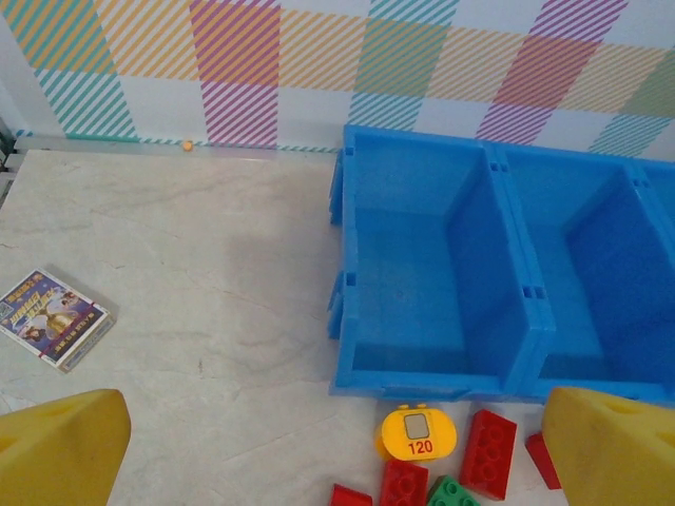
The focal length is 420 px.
The red lego at [486, 464] sits 31 centimeters from the gripper's fingertips.
Along the gripper's pointing direction, the green lego at [446, 485] lies ahead of the fingertips by 15 centimeters.
Relative to the jaws, the side-to-side position of the green lego at [446, 485] is 9 centimeters to the right.
